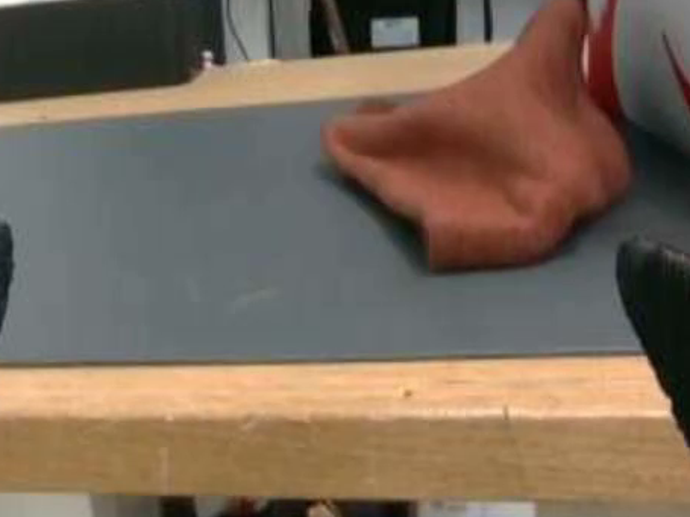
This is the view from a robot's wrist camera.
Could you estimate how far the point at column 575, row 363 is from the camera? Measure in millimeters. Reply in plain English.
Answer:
Measured from the camera, the point at column 575, row 363 is 232 mm away.
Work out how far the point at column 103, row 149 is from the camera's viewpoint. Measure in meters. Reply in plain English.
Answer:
The distance between the lens and the point at column 103, row 149 is 0.526 m.
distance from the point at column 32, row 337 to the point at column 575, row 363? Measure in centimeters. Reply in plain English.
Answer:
Measured in 3D, the distance from the point at column 32, row 337 to the point at column 575, row 363 is 18.3 cm.
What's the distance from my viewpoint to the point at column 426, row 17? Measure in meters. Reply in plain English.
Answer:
The z-distance from the camera to the point at column 426, row 17 is 2.776 m.
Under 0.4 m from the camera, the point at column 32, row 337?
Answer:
yes
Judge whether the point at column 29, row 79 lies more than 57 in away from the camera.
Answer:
no
